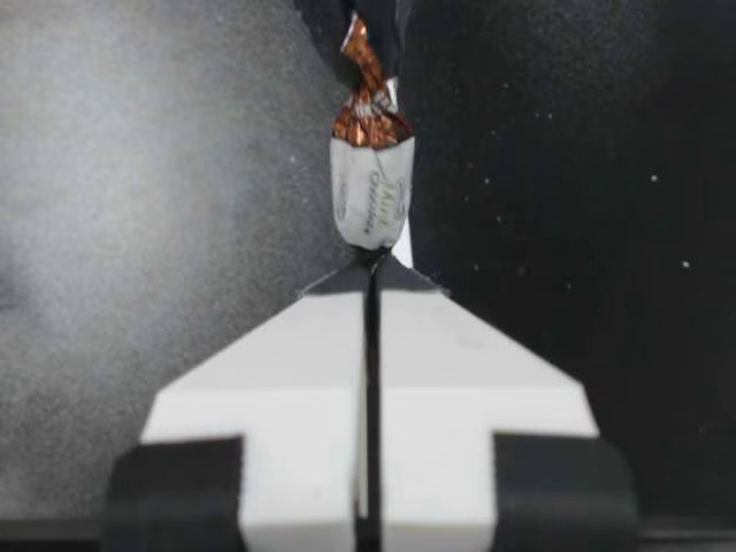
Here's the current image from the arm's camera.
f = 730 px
pixel (21, 84) z-depth: 36.4 cm
pixel (216, 115) range from camera: 35.6 cm
measured depth of pixel (123, 396): 36.8 cm
depth of pixel (212, 77): 35.5 cm
camera depth of pixel (727, 404): 34.0 cm
pixel (534, 219) distance from viewpoint: 34.3 cm
depth to pixel (227, 24): 35.3 cm
